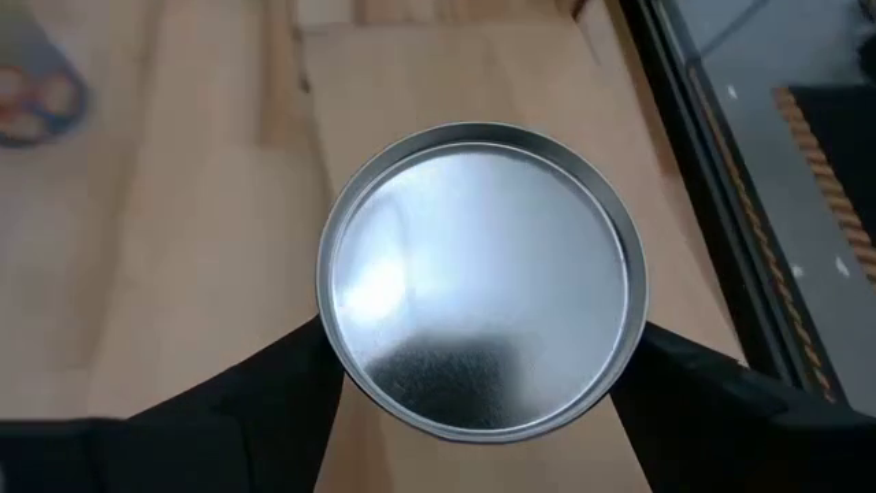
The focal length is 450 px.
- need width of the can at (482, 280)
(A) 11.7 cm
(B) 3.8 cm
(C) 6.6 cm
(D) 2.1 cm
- (C) 6.6 cm
